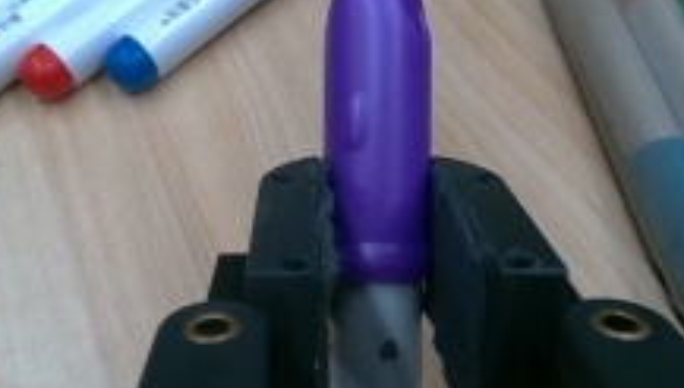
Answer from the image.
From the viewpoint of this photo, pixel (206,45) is 200mm away.
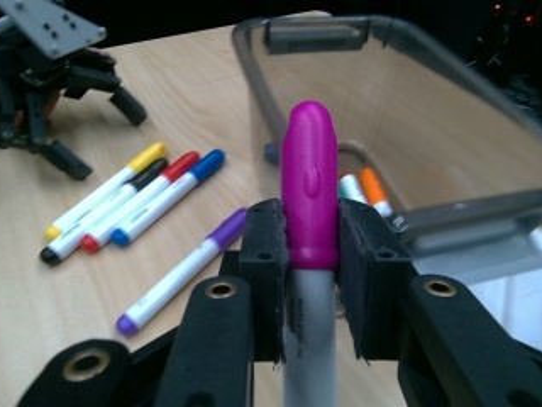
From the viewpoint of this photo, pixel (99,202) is 312mm away.
